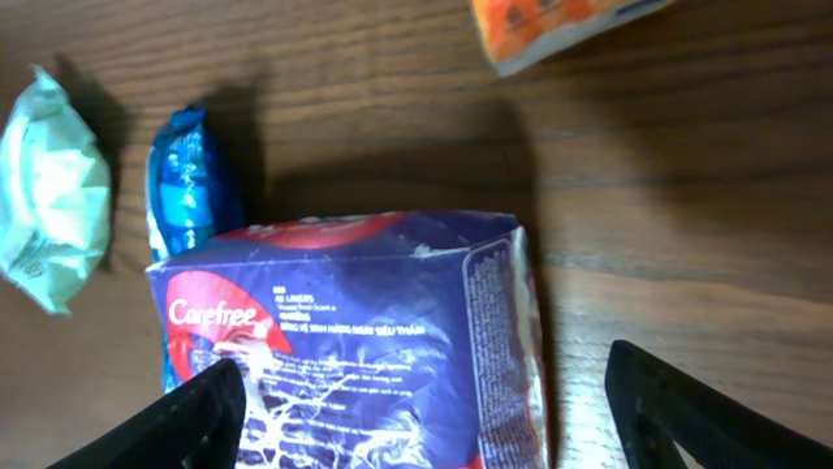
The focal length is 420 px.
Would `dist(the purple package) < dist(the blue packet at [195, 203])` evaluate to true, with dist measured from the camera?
Yes
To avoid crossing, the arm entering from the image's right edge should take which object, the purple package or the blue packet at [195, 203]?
The purple package
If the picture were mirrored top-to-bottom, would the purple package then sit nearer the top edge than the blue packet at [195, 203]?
Yes
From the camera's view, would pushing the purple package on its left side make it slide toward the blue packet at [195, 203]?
No
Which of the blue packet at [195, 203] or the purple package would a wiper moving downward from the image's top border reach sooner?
The blue packet
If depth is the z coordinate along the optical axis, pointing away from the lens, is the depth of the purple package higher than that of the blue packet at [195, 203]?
No
